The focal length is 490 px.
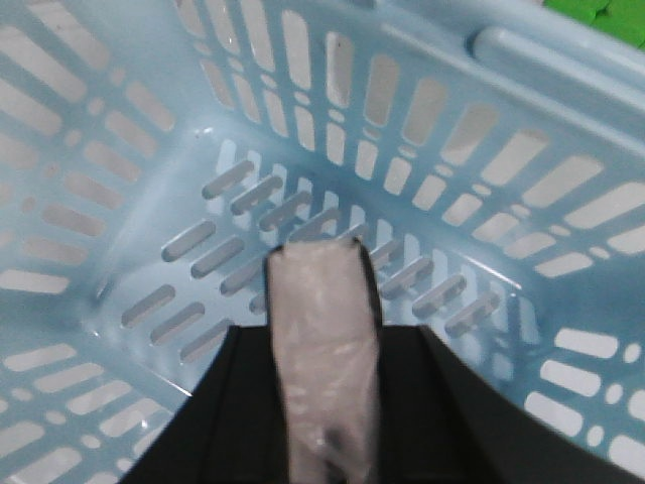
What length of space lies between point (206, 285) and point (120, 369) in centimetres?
6.8

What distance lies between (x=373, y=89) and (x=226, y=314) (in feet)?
0.568

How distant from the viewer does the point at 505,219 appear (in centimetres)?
24.4

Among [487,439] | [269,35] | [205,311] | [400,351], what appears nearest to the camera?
[487,439]

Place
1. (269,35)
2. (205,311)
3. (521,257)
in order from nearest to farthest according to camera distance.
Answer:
(269,35), (521,257), (205,311)

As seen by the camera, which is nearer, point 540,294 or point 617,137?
point 617,137

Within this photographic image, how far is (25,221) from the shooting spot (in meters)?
0.241

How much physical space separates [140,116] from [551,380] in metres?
0.261

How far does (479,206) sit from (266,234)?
13.4 cm

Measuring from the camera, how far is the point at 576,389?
0.772ft

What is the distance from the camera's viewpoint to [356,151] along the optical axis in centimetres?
26.4

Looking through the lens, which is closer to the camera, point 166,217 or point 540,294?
point 540,294

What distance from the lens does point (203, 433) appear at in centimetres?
8.2

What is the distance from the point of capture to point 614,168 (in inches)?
6.48

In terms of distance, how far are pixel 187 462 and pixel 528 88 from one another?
14.1cm

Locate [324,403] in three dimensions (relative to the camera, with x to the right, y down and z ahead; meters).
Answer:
(0.001, 0.033, 0.095)

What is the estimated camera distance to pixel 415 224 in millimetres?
308

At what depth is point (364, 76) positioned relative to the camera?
0.193 m

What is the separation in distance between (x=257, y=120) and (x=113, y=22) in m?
0.099

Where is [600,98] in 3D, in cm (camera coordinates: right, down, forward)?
(8.1, -3.8, 14.4)

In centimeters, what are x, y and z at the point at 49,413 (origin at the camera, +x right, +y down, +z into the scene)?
(-12.1, 8.3, 22.6)

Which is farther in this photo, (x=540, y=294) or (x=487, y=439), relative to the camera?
(x=540, y=294)

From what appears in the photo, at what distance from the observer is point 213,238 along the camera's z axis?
0.317m
